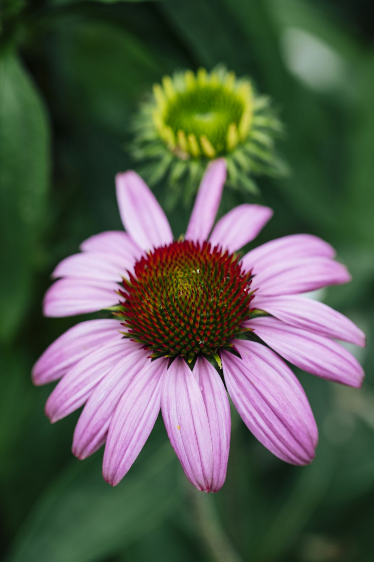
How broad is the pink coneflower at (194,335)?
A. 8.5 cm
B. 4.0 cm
A
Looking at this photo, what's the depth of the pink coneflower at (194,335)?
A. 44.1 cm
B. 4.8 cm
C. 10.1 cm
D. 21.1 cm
D
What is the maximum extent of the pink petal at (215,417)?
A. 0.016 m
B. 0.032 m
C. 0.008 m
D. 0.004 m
B
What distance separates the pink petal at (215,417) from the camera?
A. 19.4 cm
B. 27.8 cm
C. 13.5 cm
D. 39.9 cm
A
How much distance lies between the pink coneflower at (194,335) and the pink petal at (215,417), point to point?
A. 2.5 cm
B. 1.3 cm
A
